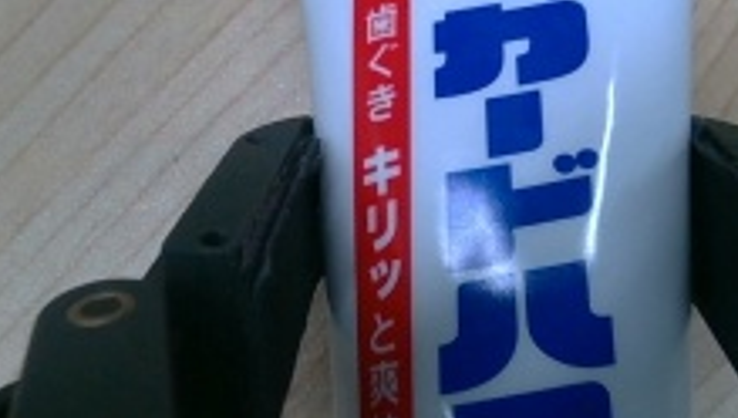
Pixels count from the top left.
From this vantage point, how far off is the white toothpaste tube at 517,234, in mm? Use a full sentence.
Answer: Relative to the camera, the white toothpaste tube at 517,234 sits at a depth of 87 mm.
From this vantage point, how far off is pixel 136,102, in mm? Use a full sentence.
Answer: Relative to the camera, pixel 136,102 sits at a depth of 119 mm.
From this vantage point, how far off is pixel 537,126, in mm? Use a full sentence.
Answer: Relative to the camera, pixel 537,126 sits at a depth of 88 mm.
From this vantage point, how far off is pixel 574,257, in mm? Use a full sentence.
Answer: Relative to the camera, pixel 574,257 sits at a depth of 86 mm.
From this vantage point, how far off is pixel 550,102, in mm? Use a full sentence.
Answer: Relative to the camera, pixel 550,102 sits at a depth of 88 mm.
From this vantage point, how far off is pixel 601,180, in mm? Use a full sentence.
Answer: Relative to the camera, pixel 601,180 sits at a depth of 85 mm.
